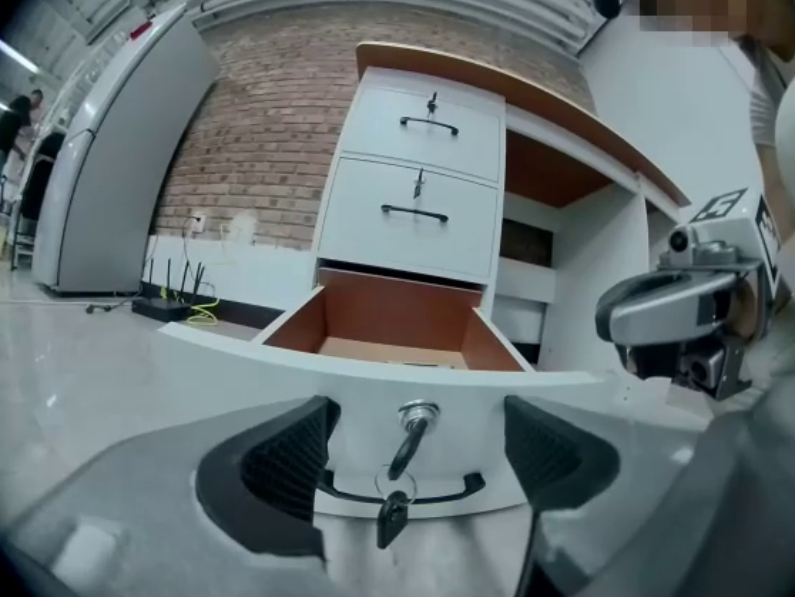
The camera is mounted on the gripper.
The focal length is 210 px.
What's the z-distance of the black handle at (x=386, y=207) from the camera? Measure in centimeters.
Roughly 34.1 cm

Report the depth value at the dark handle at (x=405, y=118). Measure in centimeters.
Roughly 34.4 cm

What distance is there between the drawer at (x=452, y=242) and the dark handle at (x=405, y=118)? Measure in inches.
Roughly 10.2 in

